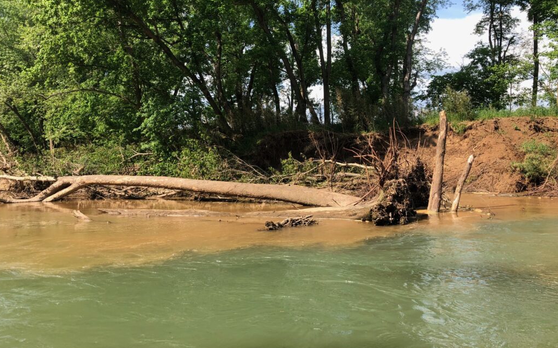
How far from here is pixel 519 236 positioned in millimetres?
8081

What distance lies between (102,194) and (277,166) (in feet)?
27.9

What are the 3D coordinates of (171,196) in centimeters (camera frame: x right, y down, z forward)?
(-439, 90, 1652)

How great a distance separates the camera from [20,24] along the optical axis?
2378cm

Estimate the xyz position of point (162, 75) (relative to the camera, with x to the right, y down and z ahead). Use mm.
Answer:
(-5988, -5049, 20735)

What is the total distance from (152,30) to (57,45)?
445 centimetres

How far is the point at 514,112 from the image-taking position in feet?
65.4

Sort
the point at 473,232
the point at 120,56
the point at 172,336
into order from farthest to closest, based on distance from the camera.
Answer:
the point at 120,56
the point at 473,232
the point at 172,336

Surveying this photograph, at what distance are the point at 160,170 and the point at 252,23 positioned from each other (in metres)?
12.5

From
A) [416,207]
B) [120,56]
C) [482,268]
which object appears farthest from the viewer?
[120,56]

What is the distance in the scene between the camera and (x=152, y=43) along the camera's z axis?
20.4 metres

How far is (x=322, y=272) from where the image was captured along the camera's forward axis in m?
5.91

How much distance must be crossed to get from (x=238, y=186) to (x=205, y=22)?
1029 centimetres

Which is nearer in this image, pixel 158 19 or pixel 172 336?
pixel 172 336

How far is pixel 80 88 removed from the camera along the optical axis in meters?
19.4

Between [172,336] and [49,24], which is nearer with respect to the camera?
[172,336]

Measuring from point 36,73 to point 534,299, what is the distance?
20.5 m

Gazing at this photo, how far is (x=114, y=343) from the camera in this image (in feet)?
12.5

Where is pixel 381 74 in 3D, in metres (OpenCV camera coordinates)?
(7.17, -6.95, 28.28)

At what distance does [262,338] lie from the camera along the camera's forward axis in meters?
3.87

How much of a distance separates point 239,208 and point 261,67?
15.2 meters

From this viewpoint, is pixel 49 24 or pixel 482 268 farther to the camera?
pixel 49 24

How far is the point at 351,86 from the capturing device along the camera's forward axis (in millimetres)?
26006
